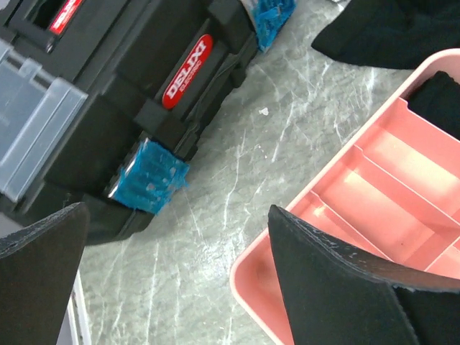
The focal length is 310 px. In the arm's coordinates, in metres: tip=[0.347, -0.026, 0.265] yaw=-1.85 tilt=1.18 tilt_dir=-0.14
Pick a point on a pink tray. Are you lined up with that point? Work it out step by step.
Pink tray: at (405, 174)
Going straight down, the gripper lands at: (251, 241)
Offset right in the picture ≈ 0.173 m
Offset up in the picture ≈ 0.070 m
Picture right, in the arm's axes = (cos(yaw), sin(yaw)) = (cos(-1.85), sin(-1.85)) = (-0.276, -0.961)
Picture up, in the arm's axes = (-sin(yaw), cos(yaw)) = (0.961, -0.276)
Move = offset right × picture right + offset up × picture up = 0.173 × (-0.276, -0.961) + 0.070 × (0.961, -0.276) = (0.020, -0.186) m
Target = tip + move = (0.347, -0.026) + (0.020, -0.186) = (0.367, -0.212) m
Length of the move = √(0.020² + (-0.186)²) = 0.187 m
Lined up (within 0.02 m)? 0.187 ≥ 0.02, so no
